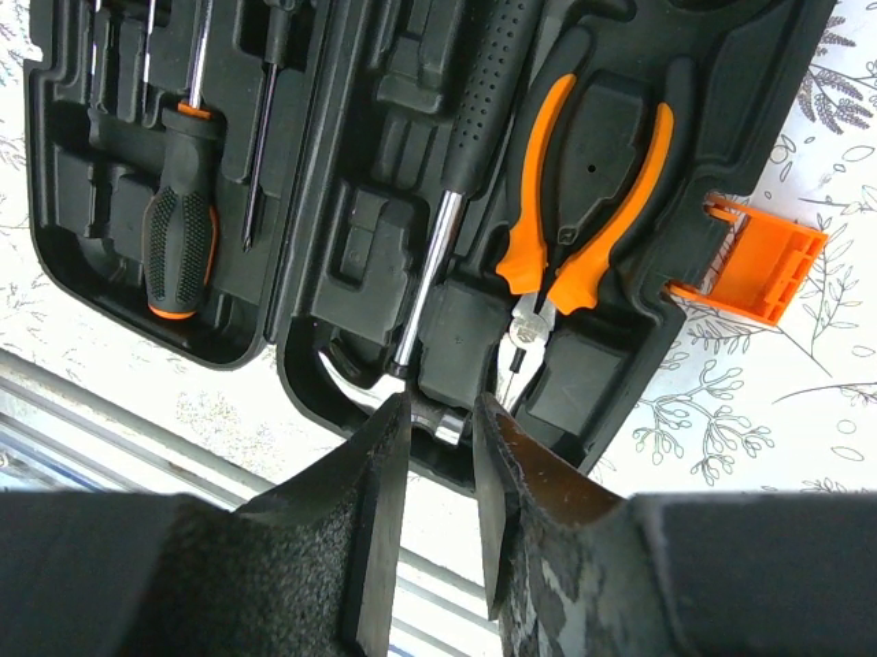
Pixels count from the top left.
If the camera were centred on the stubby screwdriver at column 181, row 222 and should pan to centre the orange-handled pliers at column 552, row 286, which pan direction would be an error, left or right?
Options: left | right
left

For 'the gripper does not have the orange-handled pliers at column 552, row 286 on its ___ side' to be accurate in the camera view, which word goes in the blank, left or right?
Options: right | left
left

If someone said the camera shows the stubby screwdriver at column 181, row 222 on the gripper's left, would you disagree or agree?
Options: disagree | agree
agree

